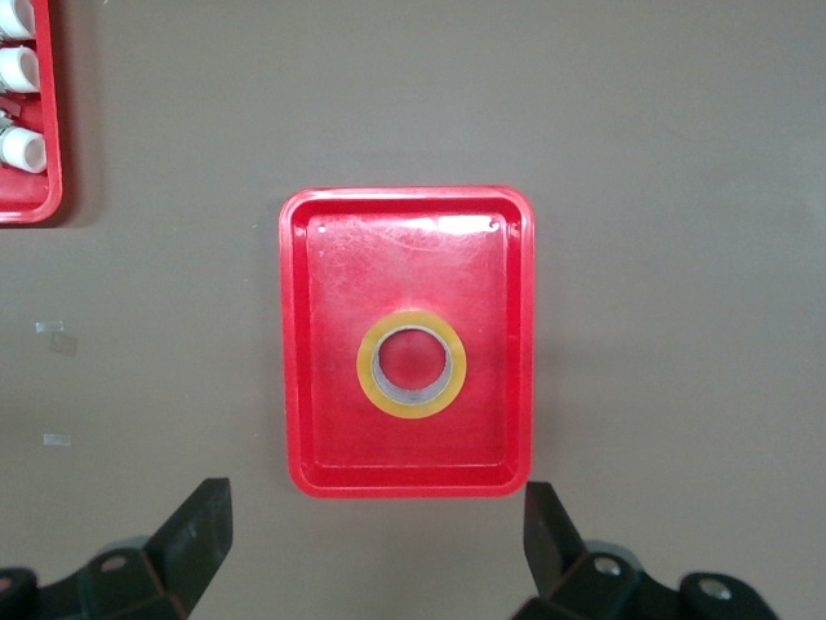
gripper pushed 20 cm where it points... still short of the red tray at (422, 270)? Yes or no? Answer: Yes
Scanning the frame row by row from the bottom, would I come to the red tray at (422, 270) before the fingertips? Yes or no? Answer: No.
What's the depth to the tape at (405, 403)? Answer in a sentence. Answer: Looking through the camera, the tape at (405, 403) is about 51.5 cm away.
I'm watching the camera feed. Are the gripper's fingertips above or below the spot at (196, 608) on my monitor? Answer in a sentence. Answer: In the image, the gripper's fingertips are above the spot at (196, 608).
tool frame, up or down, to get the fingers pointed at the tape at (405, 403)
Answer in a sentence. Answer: To aim directly at the tape at (405, 403), the end effector must shift, in its own frame, down.
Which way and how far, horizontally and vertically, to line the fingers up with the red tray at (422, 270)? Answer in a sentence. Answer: The end effector points straight at the red tray at (422, 270) after shifting 2.1 cm right and 6.0 cm up.
